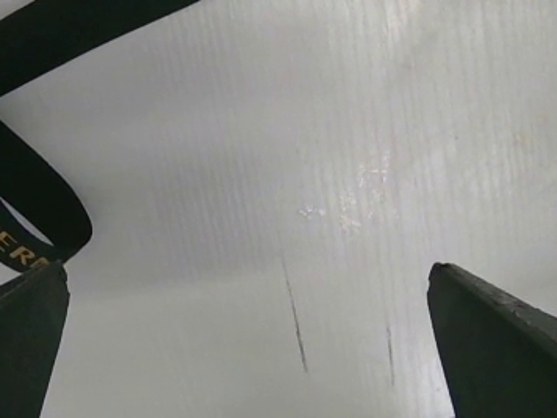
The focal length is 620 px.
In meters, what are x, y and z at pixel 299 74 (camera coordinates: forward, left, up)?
(0.241, -0.008, 0.053)

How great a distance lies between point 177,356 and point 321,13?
0.534 ft

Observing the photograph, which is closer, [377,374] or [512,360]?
[512,360]

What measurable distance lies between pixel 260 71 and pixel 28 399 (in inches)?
6.10

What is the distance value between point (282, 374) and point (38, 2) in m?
0.192

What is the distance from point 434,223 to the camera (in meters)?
0.268

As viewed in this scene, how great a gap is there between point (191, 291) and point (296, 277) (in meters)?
0.047

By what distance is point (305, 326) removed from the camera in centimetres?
28.2

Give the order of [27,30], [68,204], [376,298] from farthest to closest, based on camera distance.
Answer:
[376,298] > [68,204] > [27,30]

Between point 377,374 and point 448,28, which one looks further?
point 377,374

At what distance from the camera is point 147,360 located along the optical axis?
28.2 centimetres

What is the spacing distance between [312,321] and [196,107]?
110 mm

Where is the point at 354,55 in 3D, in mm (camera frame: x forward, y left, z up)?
(240, -29, 60)

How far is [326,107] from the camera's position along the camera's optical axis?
0.246 metres

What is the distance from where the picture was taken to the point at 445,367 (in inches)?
5.45

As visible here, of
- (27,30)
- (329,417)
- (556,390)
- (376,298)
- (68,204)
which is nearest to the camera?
(556,390)

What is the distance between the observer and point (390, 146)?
0.834 ft

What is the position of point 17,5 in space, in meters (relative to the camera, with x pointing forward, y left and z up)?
(0.223, 0.097, 0.076)

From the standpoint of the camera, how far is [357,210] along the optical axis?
0.864ft

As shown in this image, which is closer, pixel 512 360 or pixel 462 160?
pixel 512 360

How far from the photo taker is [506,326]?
0.344 ft

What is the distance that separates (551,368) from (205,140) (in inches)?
7.07

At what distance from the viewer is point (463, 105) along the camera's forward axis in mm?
251
